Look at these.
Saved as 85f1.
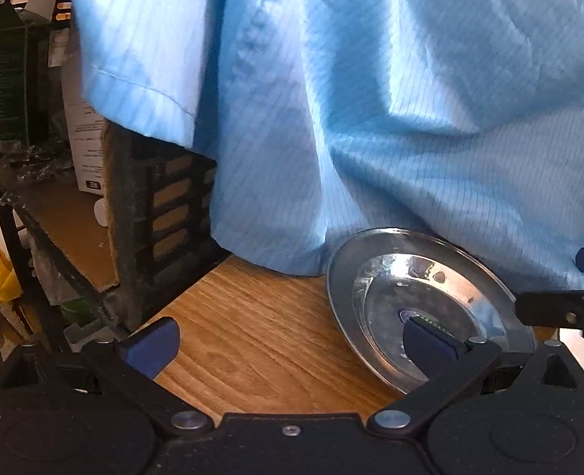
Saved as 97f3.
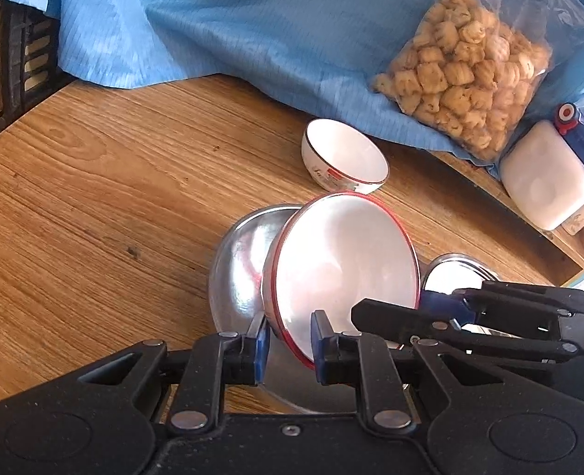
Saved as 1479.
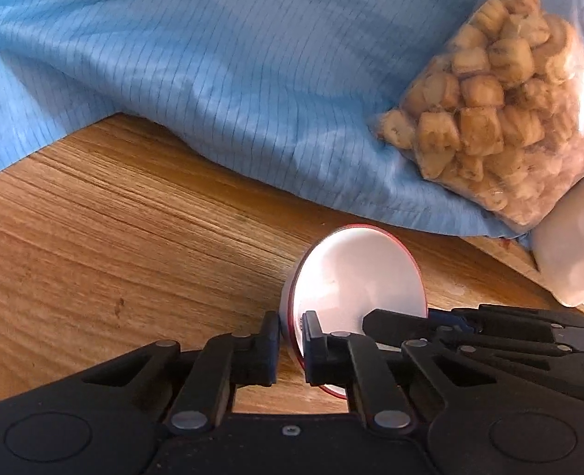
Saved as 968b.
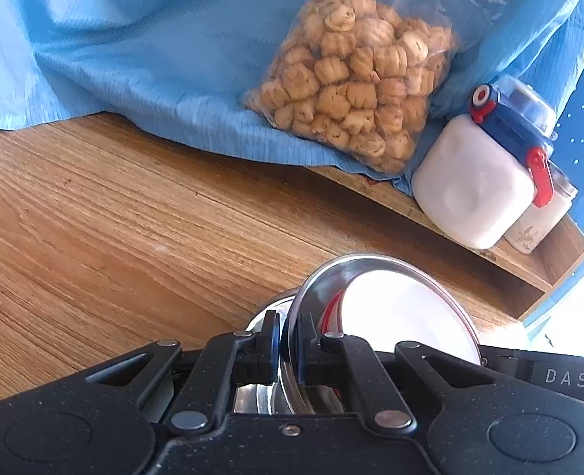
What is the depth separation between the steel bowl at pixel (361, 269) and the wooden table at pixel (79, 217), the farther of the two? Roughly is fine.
0.06 m

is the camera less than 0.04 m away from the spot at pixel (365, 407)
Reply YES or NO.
NO

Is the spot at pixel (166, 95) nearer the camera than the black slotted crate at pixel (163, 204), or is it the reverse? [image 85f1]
the spot at pixel (166, 95)

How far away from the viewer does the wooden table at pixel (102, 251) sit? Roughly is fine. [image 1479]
0.16 m

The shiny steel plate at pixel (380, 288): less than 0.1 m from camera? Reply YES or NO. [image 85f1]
NO

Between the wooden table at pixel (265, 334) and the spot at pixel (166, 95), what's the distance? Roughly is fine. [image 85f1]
0.13 m

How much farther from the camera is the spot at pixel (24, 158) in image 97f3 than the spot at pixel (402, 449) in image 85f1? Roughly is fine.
0.14 m

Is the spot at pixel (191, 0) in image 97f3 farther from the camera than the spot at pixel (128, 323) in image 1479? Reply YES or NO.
YES

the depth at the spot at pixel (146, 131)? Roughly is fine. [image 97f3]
0.27 m

